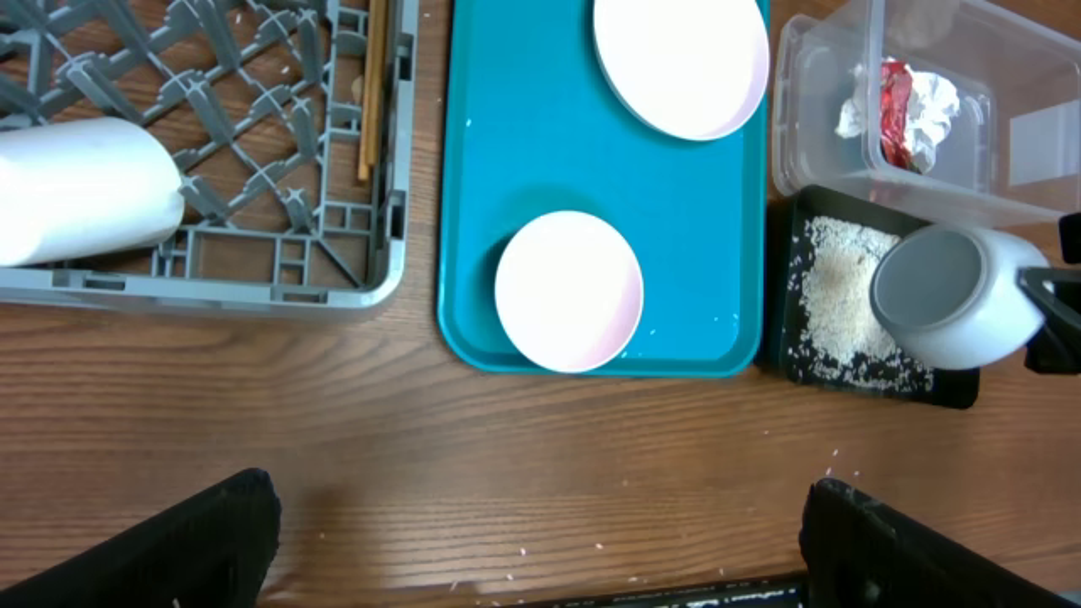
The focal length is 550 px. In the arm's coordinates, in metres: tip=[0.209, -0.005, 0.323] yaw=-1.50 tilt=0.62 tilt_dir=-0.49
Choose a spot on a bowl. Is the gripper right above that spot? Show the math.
Bowl: pixel (568, 276)
Where the gripper would land: (380, 375)
Gap right in the picture ≈ 0.140 m
Gap up in the picture ≈ 0.078 m
Picture right, in the arm's axes = (cos(yaw), sin(yaw)) = (cos(-1.50), sin(-1.50)) = (0.071, -0.997)
Picture up, in the arm's axes = (-sin(yaw), cos(yaw)) = (0.997, 0.071)
Move = gap right × picture right + gap up × picture up = 0.140 × (0.071, -0.997) + 0.078 × (0.997, 0.071) = (0.088, -0.134) m
Target = tip + move = (0.209, -0.005) + (0.088, -0.134) = (0.297, -0.139) m
Distance to move = √(0.088² + (-0.134)²) = 0.160 m
Lined up (within 0.02 m)? 0.160 ≥ 0.02, so no
